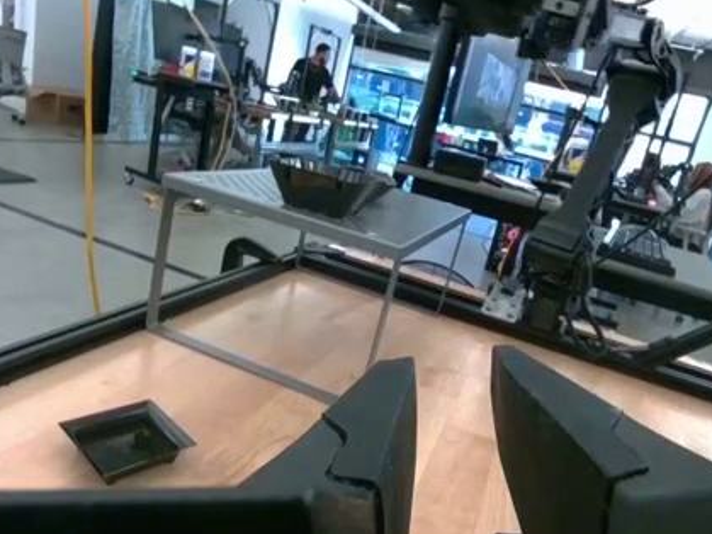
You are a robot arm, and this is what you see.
What distance separates the point at [77, 206] from the camera?
=> 368.4 cm.
Tell me the distance from the camera to the point at [129, 295].
=> 261.2 cm.
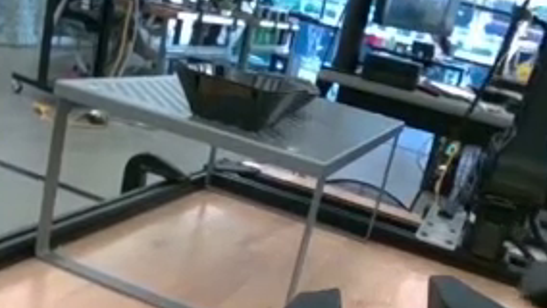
What distance separates the point at [182, 24] from the camera?
=> 453.1 cm.
Tell me the distance from the camera to the point at [62, 83].
=> 50.9 cm.
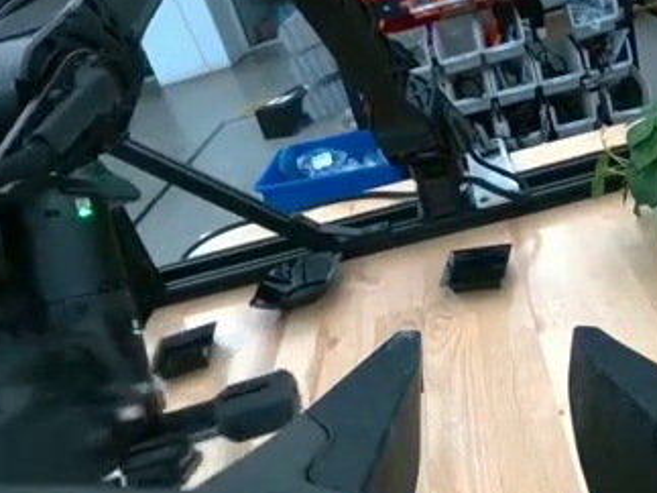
What distance separates the point at [340, 155] from the camera?
=> 249.9 cm.
Tell me the distance from the camera to the point at [428, 310].
=> 60.1 cm.
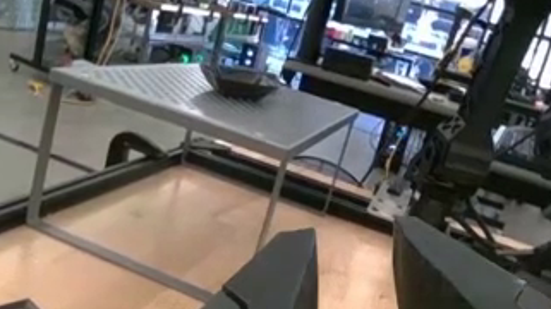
What distance separates the point at [282, 133] from the camera?
=> 49.7 cm.
Tell me the distance from the camera to the point at [246, 145].
=> 45.2 cm.
